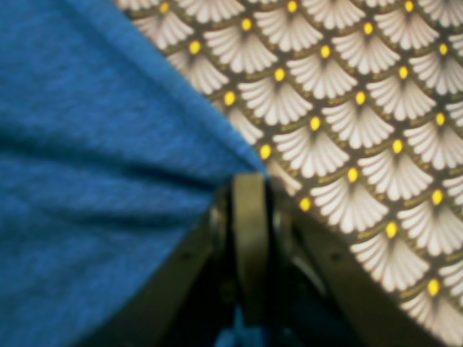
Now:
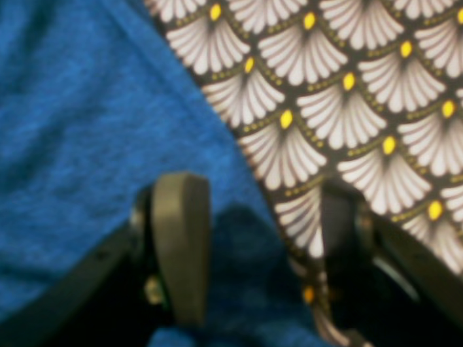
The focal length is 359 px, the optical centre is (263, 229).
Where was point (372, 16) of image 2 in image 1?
[295, 25]
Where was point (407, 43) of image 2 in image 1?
[323, 47]
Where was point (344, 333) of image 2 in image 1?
hidden
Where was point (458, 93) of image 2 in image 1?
[365, 86]
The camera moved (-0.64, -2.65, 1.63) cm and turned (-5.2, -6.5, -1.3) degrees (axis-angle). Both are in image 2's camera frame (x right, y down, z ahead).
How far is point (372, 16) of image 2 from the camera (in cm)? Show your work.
Match in image 1: (295, 25)
Lens distortion: small
With the camera's turn undone = (295, 25) rotated by (5.2, 6.5, 1.3) degrees = (345, -24)
Shift in y = -24 - 16 = -40 px
Pixels from centre = -24 - 229 = -253 px
Depth = (focal length × move down - pixels from centre × move ahead) / shift = (359 × (-2.65) - (-253) × 1.63) / (-40) = (-951.35 - (-412.39)) / (-40) = -538.96 / (-40) = 13.5 cm
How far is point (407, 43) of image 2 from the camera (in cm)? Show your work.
Match in image 1: (323, 47)
Lens distortion: small
With the camera's turn undone = (323, 47) rotated by (5.2, 6.5, 1.3) degrees = (375, 0)
Shift in y = 0 - 43 = -43 px
Pixels from centre = 0 - 229 = -229 px
Depth = (focal length × move down - pixels from centre × move ahead) / shift = (359 × (-2.65) - (-229) × 1.63) / (-43) = (-951.35 - (-373.27)) / (-43) = -578.08 / (-43) = 13.4 cm
